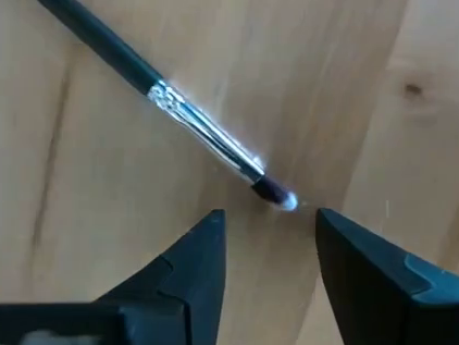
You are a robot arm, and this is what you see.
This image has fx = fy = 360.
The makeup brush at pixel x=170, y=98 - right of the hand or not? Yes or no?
No
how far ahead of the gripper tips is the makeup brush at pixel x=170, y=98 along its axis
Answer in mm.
21 millimetres
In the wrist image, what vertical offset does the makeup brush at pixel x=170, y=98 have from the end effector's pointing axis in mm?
36 millimetres up
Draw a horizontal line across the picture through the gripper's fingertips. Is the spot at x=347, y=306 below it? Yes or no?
Yes
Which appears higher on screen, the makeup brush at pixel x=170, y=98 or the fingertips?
The makeup brush at pixel x=170, y=98
